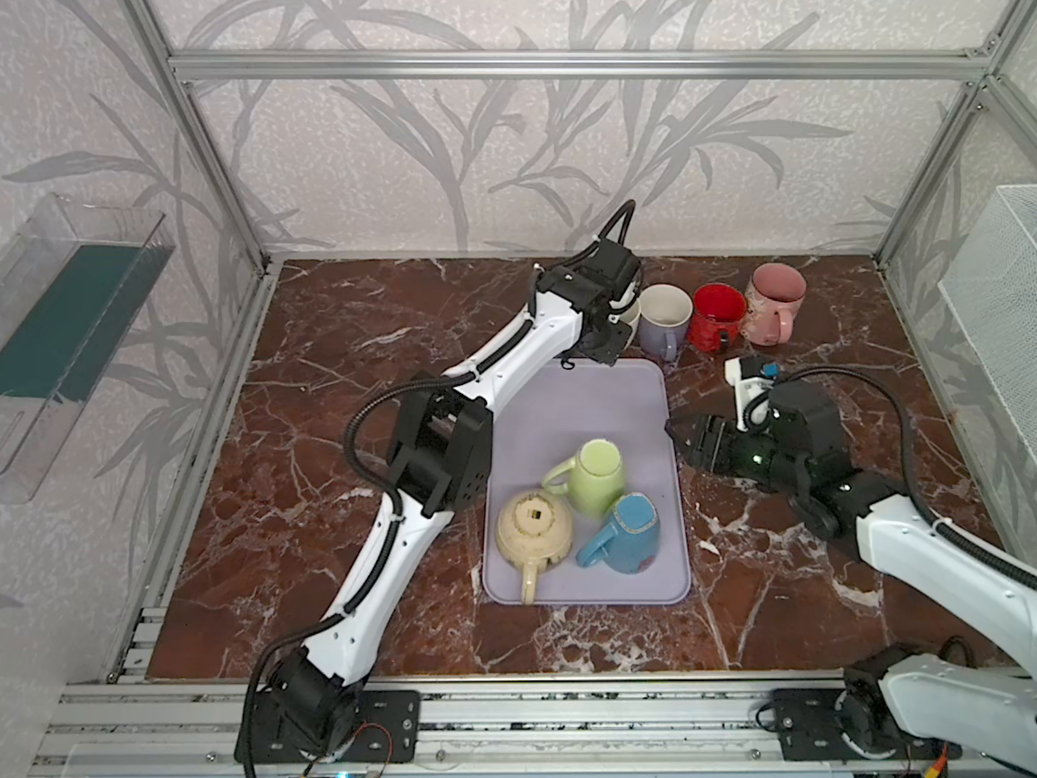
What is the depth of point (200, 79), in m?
0.977
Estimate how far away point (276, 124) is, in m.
1.063
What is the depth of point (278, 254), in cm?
127.2
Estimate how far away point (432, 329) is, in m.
1.133
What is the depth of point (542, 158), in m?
1.123
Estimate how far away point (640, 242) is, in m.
1.271
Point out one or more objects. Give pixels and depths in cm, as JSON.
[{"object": "lavender mug", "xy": [663, 320], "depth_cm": 110.3}, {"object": "blue mug", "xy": [631, 541], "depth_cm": 80.2}, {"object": "aluminium cage frame", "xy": [189, 70], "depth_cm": 96.1}, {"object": "cream teapot", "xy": [535, 532], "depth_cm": 81.2}]
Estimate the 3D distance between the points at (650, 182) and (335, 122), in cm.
54.0
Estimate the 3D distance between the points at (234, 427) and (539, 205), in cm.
62.7
